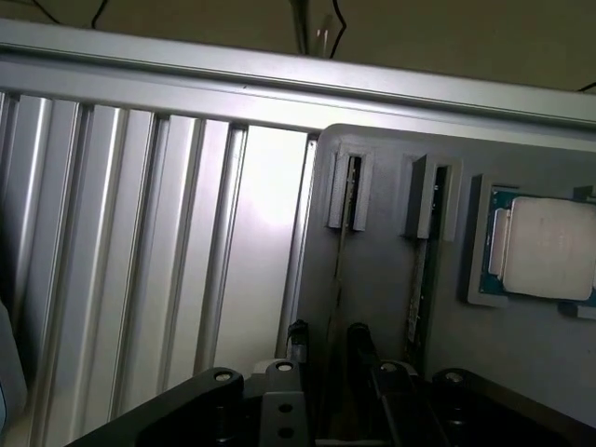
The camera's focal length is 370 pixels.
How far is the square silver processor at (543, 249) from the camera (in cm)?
15.9
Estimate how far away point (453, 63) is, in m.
1.009
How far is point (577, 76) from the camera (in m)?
0.997
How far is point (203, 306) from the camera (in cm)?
18.0
